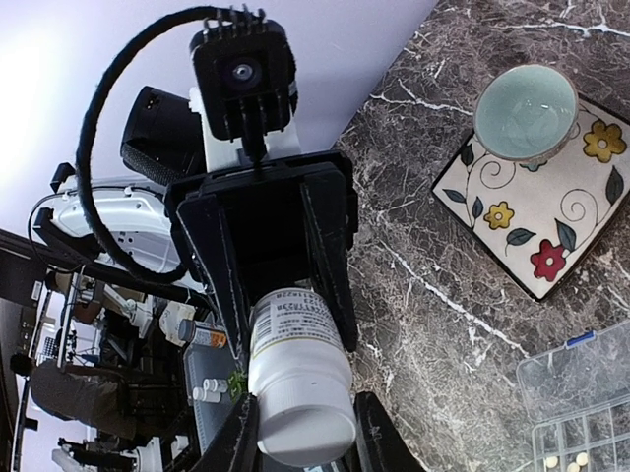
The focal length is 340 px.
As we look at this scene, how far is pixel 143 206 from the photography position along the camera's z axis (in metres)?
0.30

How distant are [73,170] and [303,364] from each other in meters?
0.40

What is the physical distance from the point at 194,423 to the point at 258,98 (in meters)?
0.89

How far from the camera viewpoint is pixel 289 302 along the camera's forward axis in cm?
11.8

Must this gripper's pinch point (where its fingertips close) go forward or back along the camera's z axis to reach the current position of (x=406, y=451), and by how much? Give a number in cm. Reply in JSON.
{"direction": "back", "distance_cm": 3.2}

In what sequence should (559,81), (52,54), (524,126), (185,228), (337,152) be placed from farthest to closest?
1. (52,54)
2. (524,126)
3. (559,81)
4. (337,152)
5. (185,228)

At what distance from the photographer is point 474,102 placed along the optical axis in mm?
407

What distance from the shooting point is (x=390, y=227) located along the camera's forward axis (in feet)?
1.55

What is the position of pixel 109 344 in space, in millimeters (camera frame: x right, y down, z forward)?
(-2049, 1130, 3002)

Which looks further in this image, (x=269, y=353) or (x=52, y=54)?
(x=52, y=54)

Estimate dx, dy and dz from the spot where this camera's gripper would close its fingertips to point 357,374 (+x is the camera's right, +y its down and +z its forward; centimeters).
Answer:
(7.1, 13.6, 33.9)

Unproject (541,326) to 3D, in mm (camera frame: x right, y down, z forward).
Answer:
(230, 88, 266)

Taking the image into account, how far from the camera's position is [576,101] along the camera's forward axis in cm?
22.5

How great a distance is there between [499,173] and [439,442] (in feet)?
1.02

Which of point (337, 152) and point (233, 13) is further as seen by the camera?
point (337, 152)

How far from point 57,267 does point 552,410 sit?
0.93 meters

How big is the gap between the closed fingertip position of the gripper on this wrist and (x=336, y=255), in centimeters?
6.1

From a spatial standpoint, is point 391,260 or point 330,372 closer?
point 330,372

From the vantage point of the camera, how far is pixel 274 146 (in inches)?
6.79

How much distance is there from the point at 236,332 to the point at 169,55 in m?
0.57

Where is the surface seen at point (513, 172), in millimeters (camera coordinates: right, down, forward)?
(236, -73, 329)

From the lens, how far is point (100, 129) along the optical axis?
1.766 ft

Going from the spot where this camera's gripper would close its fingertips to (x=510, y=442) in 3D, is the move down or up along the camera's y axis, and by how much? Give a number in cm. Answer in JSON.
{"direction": "down", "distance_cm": 15.0}

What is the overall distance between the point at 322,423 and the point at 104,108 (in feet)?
2.12

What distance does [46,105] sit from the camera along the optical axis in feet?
1.53

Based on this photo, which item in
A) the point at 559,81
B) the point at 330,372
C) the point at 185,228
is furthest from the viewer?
the point at 559,81

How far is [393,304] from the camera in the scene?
426 mm
